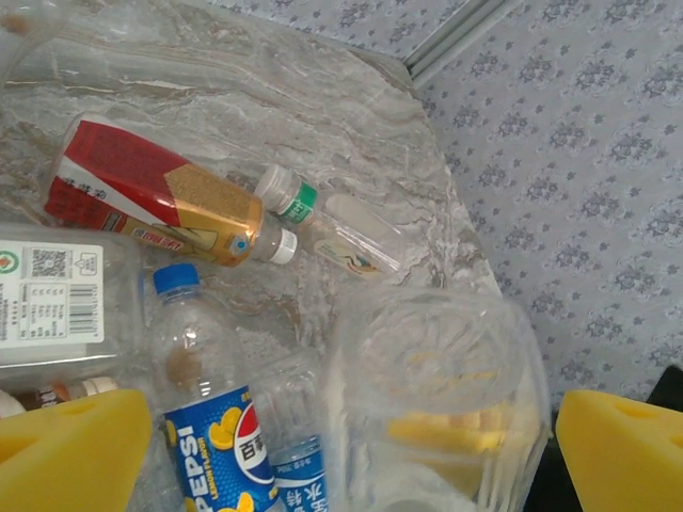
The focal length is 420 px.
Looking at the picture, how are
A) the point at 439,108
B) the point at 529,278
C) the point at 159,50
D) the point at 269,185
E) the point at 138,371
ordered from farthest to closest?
the point at 439,108 > the point at 529,278 > the point at 159,50 > the point at 269,185 > the point at 138,371

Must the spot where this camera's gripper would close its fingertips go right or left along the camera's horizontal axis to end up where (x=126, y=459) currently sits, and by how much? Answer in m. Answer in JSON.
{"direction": "left", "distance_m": 0.047}

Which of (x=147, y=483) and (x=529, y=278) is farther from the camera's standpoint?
(x=529, y=278)

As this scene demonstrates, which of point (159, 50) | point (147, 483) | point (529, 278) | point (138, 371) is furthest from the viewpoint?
point (529, 278)

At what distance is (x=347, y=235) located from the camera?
409 mm

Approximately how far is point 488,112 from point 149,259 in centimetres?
59.5

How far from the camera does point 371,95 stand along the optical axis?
2.024ft

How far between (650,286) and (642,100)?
0.819ft

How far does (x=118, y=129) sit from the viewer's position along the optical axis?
0.914 feet

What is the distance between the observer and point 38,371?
0.23 metres

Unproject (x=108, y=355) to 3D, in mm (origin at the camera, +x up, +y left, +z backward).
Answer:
(-58, 140, -244)

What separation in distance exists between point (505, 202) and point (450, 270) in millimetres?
196

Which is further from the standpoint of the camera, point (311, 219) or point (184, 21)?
point (184, 21)

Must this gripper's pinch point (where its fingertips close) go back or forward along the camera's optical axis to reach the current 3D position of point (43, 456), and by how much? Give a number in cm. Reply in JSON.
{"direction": "back", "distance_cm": 2.9}

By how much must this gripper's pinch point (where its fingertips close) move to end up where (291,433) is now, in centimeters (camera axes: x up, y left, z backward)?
(-11.5, 4.8, -26.1)

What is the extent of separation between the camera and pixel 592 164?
600mm

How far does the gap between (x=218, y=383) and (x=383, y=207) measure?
0.31m

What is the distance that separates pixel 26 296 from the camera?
22.7 centimetres

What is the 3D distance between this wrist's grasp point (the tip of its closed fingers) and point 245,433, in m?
0.20

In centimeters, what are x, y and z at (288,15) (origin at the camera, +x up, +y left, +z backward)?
(32.1, 7.7, -55.3)

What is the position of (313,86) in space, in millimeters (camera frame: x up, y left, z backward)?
(218, 43, -535)

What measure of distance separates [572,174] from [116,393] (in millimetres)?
677

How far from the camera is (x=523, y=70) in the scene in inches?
25.63

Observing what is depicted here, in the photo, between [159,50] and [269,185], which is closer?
[269,185]

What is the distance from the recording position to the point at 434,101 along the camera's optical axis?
30.35 inches

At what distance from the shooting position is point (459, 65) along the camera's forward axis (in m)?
0.73

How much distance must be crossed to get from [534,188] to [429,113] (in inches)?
9.60
